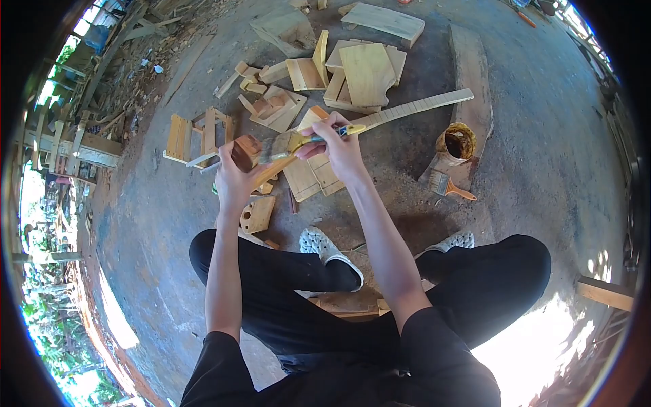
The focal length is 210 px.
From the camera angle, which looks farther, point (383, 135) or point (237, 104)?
point (237, 104)

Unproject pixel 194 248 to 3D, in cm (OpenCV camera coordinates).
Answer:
(-31.7, 9.0, 42.3)

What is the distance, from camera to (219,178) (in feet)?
1.26

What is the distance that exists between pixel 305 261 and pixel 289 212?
0.846 feet

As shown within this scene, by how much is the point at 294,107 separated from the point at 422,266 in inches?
30.41

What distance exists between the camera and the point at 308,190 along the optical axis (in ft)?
2.48

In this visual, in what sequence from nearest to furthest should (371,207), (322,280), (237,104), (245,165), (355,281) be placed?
1. (371,207)
2. (245,165)
3. (322,280)
4. (355,281)
5. (237,104)

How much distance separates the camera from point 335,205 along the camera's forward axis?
773mm

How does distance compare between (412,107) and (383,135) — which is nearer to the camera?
(412,107)

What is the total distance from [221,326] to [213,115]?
783mm

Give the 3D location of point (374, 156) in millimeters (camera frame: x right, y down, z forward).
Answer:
(178, -200, 742)

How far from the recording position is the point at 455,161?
0.54 metres

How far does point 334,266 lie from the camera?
0.66 m

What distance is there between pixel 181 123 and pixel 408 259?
986 millimetres

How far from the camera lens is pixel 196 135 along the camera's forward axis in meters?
0.92

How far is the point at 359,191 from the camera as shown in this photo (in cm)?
37.9

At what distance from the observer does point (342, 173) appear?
37.7cm

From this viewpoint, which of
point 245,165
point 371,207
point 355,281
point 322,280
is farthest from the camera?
point 355,281

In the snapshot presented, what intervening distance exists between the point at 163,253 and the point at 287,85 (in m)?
1.16

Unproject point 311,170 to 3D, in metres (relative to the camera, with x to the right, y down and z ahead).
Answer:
(-0.055, -0.146, 0.743)

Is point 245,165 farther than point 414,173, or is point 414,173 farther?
point 414,173

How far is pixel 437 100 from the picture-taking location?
0.61 meters

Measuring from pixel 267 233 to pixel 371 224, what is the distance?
21.80 inches
